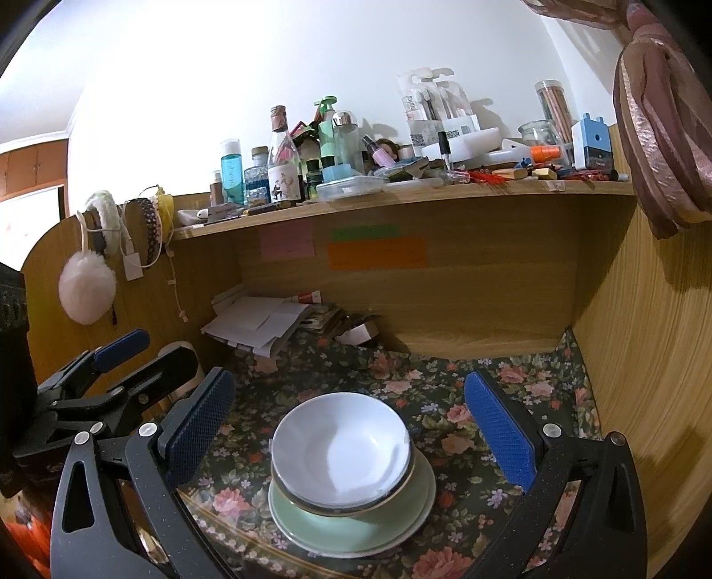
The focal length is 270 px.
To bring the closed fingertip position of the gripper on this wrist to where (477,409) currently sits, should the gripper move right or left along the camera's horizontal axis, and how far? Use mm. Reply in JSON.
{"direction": "right", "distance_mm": 49}

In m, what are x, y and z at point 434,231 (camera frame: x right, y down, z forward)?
(0.160, -0.118, 0.488)

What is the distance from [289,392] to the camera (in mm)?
510

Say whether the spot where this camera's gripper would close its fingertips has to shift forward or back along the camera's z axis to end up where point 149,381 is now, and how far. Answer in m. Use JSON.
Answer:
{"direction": "back", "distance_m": 0.029}

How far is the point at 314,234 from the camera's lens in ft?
1.900

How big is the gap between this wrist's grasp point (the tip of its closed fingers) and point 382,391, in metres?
0.380

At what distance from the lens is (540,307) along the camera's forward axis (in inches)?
17.74

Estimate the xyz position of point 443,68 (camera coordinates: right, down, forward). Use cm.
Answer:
(16.7, -39.7, 33.7)

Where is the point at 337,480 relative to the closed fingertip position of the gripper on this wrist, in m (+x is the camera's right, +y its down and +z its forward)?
(-0.013, 0.170, 0.128)

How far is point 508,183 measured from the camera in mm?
235

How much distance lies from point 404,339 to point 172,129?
950 mm

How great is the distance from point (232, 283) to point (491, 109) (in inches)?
27.53

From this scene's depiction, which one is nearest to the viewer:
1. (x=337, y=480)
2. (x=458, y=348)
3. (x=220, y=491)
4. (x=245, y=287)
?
(x=337, y=480)

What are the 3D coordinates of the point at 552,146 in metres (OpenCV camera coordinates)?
(0.245, -0.178, 0.225)

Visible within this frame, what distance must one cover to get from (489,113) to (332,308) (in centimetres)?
52.1

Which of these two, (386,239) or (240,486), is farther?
(386,239)

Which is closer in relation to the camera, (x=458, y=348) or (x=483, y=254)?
(x=483, y=254)

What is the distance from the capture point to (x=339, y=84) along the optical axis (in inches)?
17.98

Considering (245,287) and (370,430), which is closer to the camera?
(370,430)

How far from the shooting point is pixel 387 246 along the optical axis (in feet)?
1.744

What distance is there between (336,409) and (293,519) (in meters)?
0.148

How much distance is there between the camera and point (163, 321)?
457mm

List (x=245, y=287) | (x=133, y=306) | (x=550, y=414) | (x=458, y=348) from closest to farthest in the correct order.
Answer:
1. (x=550, y=414)
2. (x=133, y=306)
3. (x=458, y=348)
4. (x=245, y=287)

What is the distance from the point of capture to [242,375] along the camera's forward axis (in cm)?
55.1

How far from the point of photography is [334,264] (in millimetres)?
586

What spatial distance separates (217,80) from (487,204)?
777 mm

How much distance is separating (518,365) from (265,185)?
57.5 centimetres
